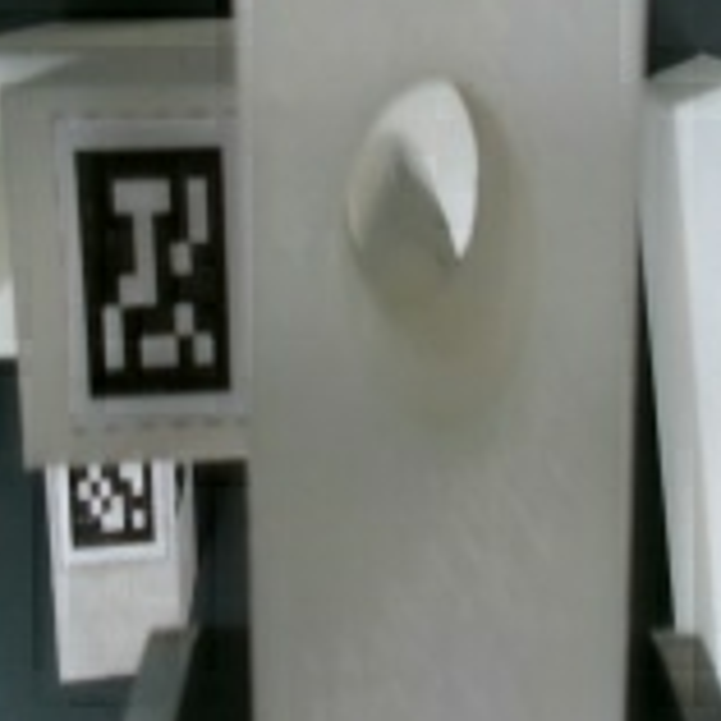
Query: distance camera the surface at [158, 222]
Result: 0.098 m
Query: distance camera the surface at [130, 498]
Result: 0.180 m
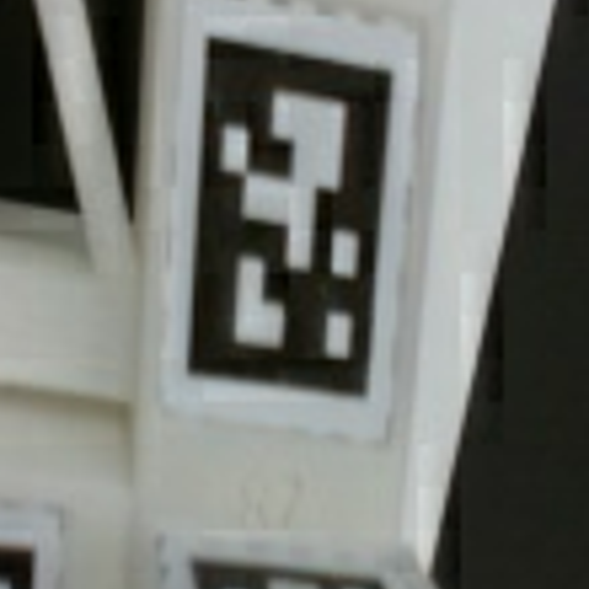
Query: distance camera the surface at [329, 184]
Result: 0.090 m
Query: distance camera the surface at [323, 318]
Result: 0.091 m
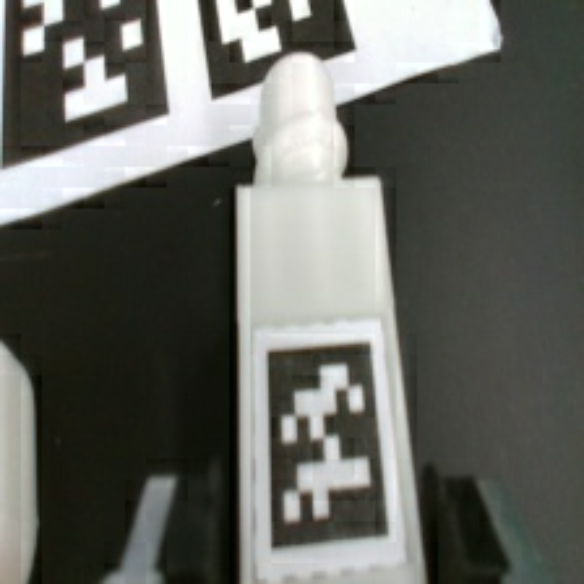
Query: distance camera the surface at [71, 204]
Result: 0.116 m
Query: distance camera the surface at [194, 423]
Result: 0.102 m
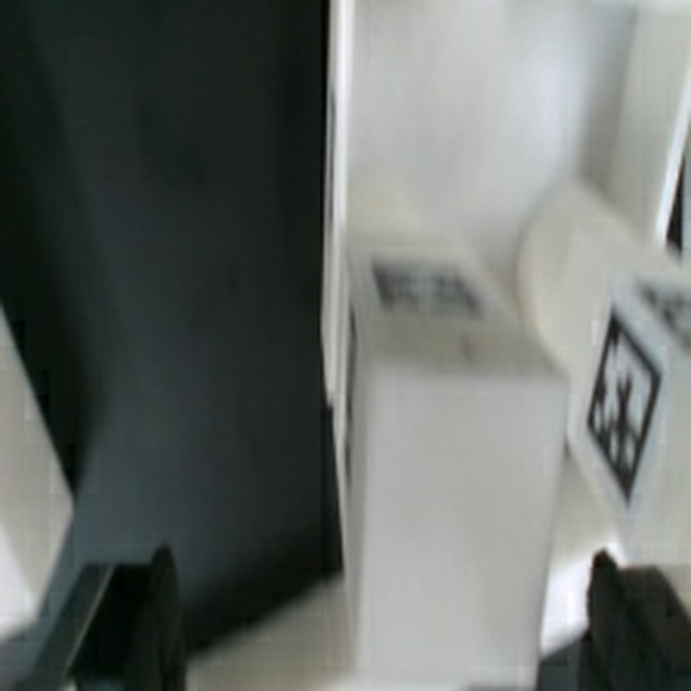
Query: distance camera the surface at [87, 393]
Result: 0.171 m
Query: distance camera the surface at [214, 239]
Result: 0.163 m
